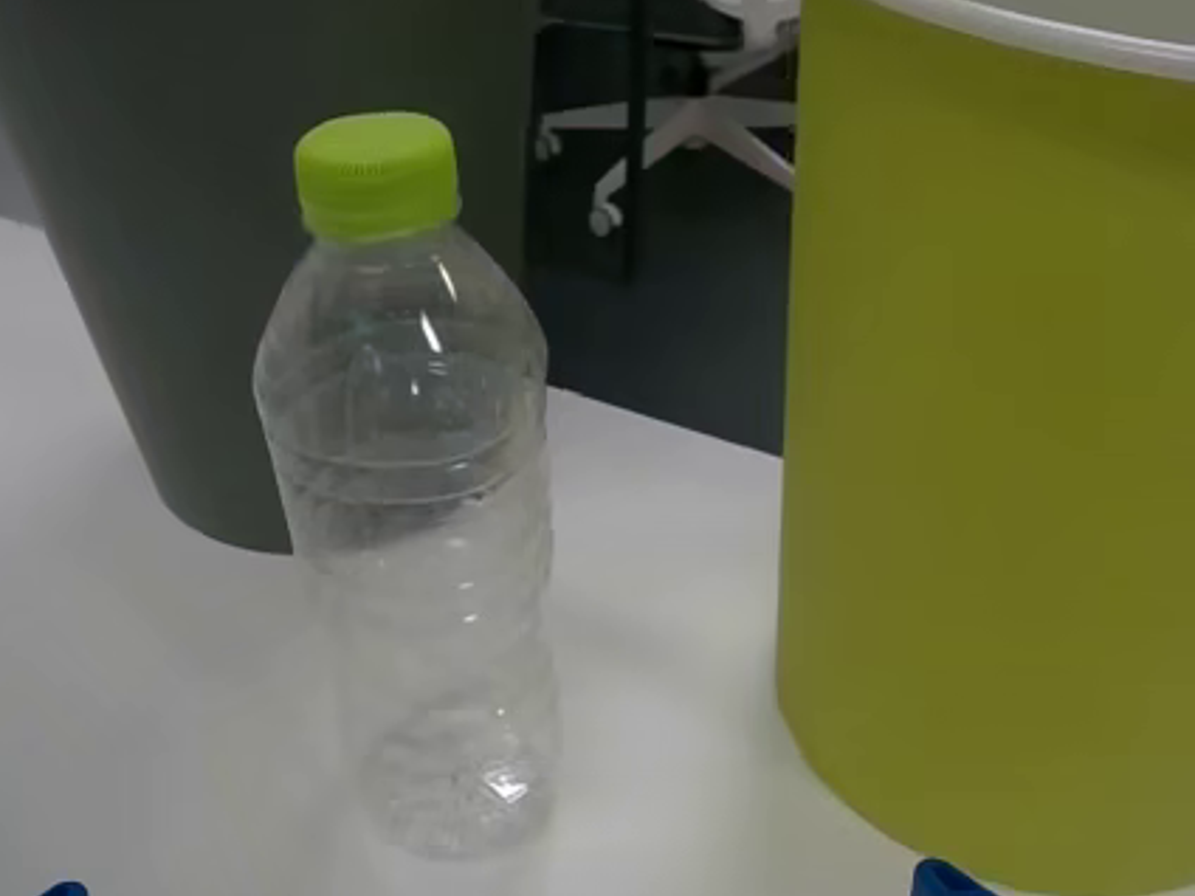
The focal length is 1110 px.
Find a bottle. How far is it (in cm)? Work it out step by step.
Pixel: (421, 519)
Edge pixels: (280, 492), (548, 483)
Span in the image = sqrt((548 - 280)^2 + (492 - 483)^2) = 268 px
True span ≈ 6.2 cm
Distance from the camera = focal length * true span / span in the image = 1110 * 6.2 / 268 = 25.7 cm
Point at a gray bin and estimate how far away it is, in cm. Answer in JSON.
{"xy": [207, 97], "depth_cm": 30.1}
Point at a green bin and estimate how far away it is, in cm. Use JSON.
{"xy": [996, 407], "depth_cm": 21.8}
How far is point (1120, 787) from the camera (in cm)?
27.3
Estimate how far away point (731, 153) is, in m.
2.34
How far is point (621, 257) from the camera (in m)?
2.18
